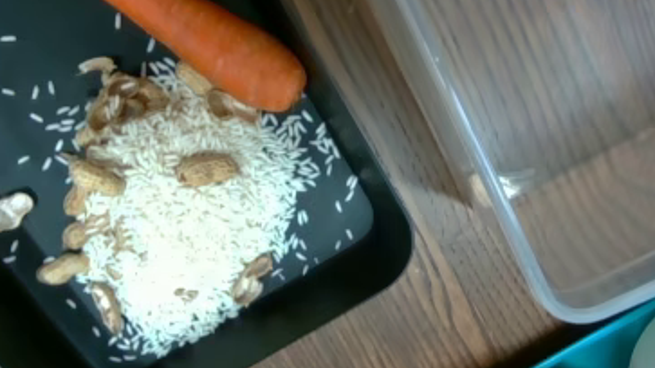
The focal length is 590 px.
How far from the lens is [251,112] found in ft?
0.880

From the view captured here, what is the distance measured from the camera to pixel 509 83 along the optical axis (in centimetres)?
28.6

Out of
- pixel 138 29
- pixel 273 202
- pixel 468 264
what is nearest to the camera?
pixel 138 29

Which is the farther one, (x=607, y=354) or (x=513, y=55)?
(x=607, y=354)

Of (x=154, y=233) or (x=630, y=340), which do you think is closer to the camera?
(x=154, y=233)

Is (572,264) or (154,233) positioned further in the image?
(572,264)

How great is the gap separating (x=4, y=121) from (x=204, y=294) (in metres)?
0.121

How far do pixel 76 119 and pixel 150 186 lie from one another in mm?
45

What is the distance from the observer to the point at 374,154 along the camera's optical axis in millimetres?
267

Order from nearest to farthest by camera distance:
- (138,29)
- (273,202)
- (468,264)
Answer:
(138,29) → (273,202) → (468,264)

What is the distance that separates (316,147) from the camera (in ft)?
0.918

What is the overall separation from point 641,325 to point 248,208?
226 millimetres

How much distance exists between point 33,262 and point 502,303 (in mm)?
240

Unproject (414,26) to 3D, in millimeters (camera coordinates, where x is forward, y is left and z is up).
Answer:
(182, -26, 48)

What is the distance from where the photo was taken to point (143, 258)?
275 millimetres

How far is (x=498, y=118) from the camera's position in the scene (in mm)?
289

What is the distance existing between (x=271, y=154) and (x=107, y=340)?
12.7 cm

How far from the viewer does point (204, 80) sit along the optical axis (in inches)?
10.21

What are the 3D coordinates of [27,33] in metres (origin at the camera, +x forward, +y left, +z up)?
(0.255, 0.130, 0.065)

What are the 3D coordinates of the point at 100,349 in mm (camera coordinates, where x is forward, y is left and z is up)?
(292, 116, -84)

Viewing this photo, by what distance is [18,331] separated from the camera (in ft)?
0.893

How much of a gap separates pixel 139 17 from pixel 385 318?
0.188 meters

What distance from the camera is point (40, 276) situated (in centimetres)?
27.5
